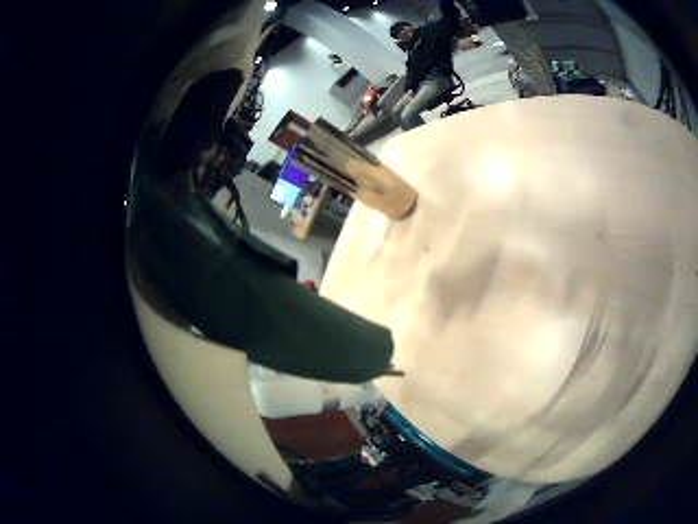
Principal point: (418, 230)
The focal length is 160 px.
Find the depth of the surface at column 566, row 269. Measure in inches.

Approximately 6.0 in

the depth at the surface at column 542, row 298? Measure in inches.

Approximately 6.3 in

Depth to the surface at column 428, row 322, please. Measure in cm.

Approximately 24.3 cm

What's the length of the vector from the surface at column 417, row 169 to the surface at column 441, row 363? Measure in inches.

Approximately 16.9 in

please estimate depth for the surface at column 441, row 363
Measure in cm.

Approximately 20.0 cm

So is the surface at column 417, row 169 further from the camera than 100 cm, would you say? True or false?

False

